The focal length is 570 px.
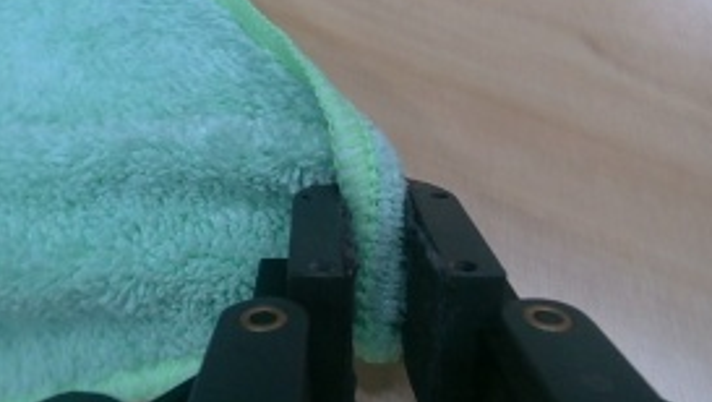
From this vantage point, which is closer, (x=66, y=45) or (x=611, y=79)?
(x=611, y=79)

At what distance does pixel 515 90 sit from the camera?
0.132 meters

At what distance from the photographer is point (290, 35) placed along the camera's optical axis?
0.144 meters

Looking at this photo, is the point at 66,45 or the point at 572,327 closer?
the point at 572,327

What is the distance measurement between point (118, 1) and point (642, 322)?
160mm

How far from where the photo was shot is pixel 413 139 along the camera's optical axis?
129mm

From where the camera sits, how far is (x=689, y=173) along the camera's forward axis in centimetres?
11.9

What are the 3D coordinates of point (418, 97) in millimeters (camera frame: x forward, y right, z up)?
(133, 14, 24)

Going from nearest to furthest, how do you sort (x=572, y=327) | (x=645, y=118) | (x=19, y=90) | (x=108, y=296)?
1. (x=572, y=327)
2. (x=108, y=296)
3. (x=645, y=118)
4. (x=19, y=90)

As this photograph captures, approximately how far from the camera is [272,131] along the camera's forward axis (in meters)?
0.116

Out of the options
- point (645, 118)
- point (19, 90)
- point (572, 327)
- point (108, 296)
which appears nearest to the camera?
point (572, 327)

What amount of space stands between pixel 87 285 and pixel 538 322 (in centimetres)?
7.8

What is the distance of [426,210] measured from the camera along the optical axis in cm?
9.1

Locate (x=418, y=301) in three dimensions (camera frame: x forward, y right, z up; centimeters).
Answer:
(8.4, 0.9, -1.5)

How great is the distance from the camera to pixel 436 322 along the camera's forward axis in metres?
0.076

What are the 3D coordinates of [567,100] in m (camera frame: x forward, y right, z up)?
(0.129, 0.047, 0.023)

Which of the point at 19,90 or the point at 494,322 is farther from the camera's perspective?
the point at 19,90

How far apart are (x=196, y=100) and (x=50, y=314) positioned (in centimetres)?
5.6

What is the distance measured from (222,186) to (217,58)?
0.046 metres

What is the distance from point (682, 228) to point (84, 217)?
0.119 metres

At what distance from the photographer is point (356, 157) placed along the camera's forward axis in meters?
0.102

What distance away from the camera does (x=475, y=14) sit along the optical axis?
143mm

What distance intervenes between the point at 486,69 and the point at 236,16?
69mm
